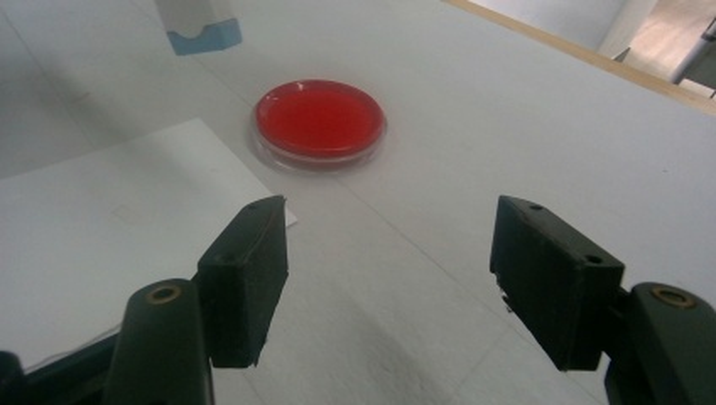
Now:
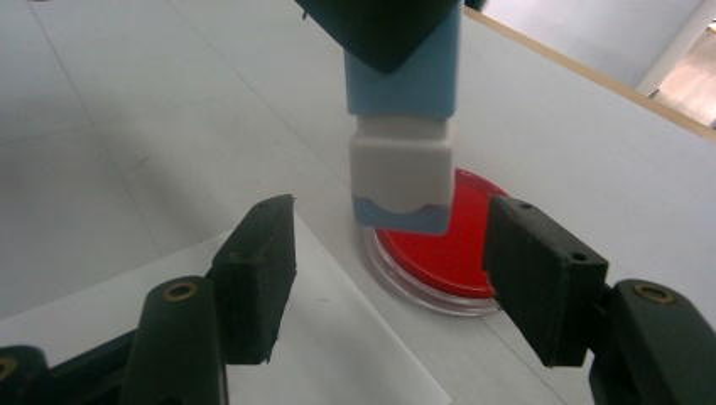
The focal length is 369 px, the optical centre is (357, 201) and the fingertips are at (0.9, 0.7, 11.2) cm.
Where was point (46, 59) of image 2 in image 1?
[5, 31]
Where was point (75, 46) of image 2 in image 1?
[29, 21]
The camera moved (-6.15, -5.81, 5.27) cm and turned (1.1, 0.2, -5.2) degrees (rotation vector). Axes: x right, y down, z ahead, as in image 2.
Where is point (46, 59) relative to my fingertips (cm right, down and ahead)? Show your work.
Match in image 1: (5, 31)
Lens distortion: small
Corrected for the turn = (5, 31) rotated by (-1.1, -0.2, 5.2) degrees = (22, 8)
Shift in y = 8 - 59 = -51 px
Pixels from centre = 8 - 201 = -193 px
Depth = (focal length * move down - pixels from centre * move ahead) / shift = (369 * (-5.81) - (-193) * 5.27) / (-51) = (-2143.89 - (-1017.11)) / (-51) = -1126.78 / (-51) = 22.1 cm
Right of the camera ≈ -18.9 cm
Down from the camera ≈ -8.6 cm
From the fingertips = (right, down, depth) - fingertips = (-18.9, -8.6, 22.1) - (0.9, 0.7, 11.2) = (-19.8, -9.3, 10.9) cm
Between the fingers? no
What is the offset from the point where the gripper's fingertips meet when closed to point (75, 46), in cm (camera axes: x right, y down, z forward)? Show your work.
Match in image 1: (29, 21)
Lens distortion: small
Corrected for the turn = (29, 21) rotated by (-1.1, -0.2, 5.2) degrees = (47, 0)
Shift in y = 0 - 46 = -46 px
Pixels from centre = 0 - 201 = -201 px
Depth = (focal length * move down - pixels from centre * move ahead) / shift = (369 * (-5.81) - (-201) * 5.27) / (-46) = (-2143.89 - (-1059.27)) / (-46) = -1084.62 / (-46) = 23.6 cm
Right of the camera ≈ -18.3 cm
Down from the camera ≈ -10.1 cm
From the fingertips = (right, down, depth) - fingertips = (-18.3, -10.1, 23.6) - (0.9, 0.7, 11.2) = (-19.2, -10.8, 12.4) cm
Between the fingers? no
